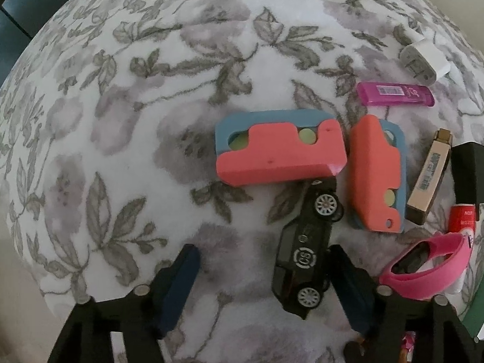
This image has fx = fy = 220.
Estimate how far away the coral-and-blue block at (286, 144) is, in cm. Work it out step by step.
True size: about 7.0 cm
Edge pixels: (215, 151), (343, 139)
Apparent size = sqrt((343 - 215)^2 + (151 - 139)^2) = 129 px
Distance = focal length * true size / apparent size = 220 * 7.0 / 129 = 11.9 cm
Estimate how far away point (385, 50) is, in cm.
14.6
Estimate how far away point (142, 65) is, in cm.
13.6
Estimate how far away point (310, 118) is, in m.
0.114
